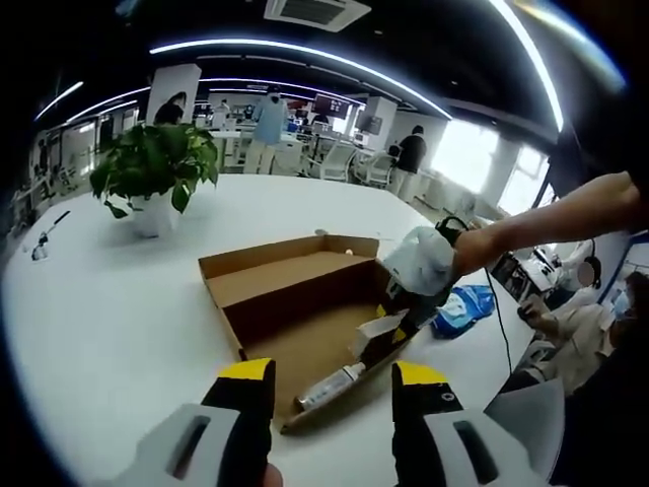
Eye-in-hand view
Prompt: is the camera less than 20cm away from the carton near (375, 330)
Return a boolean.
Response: false

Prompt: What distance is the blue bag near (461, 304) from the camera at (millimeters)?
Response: That's 453mm.

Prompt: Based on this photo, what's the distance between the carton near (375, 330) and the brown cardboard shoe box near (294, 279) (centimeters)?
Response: About 13.9cm, straight-line.

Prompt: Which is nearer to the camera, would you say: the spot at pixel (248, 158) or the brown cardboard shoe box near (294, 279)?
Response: Looks like the brown cardboard shoe box near (294, 279).

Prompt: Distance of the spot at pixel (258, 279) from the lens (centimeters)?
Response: It's 32.4cm away.

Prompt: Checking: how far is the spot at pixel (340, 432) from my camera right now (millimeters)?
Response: About 215mm from the camera.

